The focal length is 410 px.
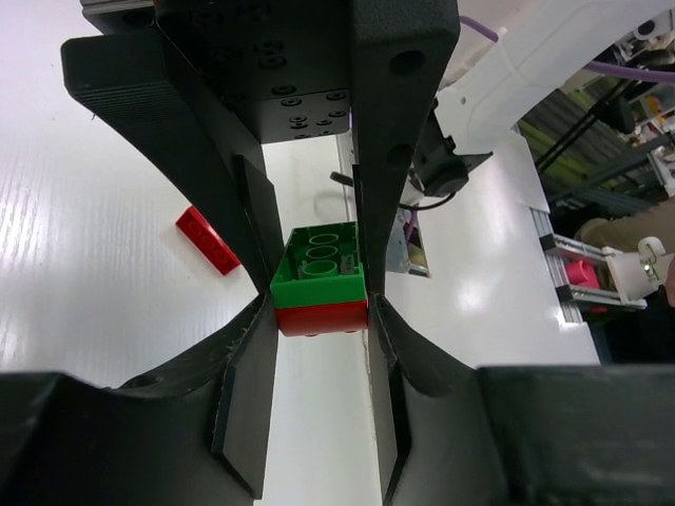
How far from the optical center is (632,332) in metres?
1.010

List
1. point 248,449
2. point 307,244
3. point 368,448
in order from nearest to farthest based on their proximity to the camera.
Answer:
point 248,449 → point 307,244 → point 368,448

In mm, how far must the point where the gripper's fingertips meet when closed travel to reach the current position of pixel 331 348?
278

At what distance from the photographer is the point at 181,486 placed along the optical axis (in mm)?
64

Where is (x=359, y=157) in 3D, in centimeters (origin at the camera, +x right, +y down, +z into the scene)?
(0.5, -2.8, 12.0)

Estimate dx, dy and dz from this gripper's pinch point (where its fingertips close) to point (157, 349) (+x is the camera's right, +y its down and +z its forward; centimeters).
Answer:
(-13.4, 5.5, 16.5)

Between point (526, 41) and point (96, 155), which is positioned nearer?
point (526, 41)

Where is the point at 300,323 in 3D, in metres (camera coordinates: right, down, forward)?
(-0.015, 0.025, 0.149)

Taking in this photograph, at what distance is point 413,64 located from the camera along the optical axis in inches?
3.58

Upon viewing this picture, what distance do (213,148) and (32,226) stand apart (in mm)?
260

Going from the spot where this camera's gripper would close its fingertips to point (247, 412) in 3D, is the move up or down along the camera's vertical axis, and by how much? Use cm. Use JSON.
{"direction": "down", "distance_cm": 1.9}

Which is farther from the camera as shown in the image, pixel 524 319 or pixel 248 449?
pixel 524 319

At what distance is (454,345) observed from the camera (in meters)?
0.535

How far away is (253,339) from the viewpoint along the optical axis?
4.03 inches

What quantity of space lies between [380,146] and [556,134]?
4496 millimetres

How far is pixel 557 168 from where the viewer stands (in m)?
3.544

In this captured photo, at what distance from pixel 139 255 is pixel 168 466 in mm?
308

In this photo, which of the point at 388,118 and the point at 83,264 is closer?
the point at 388,118

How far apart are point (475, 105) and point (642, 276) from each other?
863mm

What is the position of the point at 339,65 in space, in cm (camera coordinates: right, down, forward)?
(-0.1, -5.3, 11.7)

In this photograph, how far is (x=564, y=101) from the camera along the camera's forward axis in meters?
4.548

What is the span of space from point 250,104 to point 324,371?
1.029 ft

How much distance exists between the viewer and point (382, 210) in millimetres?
136

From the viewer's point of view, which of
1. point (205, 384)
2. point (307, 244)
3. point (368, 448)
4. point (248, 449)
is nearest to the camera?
point (205, 384)

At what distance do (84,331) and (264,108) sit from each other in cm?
24.0

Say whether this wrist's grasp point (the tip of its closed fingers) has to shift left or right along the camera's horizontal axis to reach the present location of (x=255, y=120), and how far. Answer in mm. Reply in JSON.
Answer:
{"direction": "left", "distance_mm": 24}

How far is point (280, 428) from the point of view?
1.155 feet
